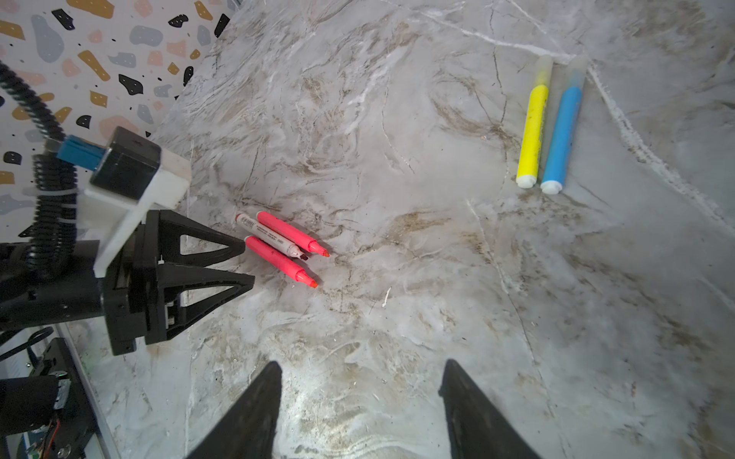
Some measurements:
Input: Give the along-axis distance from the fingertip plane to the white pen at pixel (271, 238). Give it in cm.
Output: It's 20.9cm.
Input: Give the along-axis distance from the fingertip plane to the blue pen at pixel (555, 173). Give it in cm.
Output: It's 15.0cm.
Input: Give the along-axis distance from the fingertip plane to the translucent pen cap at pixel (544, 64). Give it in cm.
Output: It's 24.4cm.
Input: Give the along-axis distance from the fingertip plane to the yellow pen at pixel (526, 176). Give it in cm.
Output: It's 15.7cm.
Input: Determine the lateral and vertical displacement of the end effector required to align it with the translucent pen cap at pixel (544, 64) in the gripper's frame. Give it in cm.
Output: Shift 19.2cm to the right and 10.8cm up.
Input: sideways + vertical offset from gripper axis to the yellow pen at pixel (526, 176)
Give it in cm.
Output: You'd move 14.7cm to the right and 2.3cm up.
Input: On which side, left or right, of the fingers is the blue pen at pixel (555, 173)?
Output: The answer is right.
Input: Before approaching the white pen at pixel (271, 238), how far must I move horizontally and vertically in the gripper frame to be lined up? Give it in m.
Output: It's 0.104m to the left and 0.062m down.
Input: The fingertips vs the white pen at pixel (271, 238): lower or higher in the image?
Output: The fingertips are lower in the image.
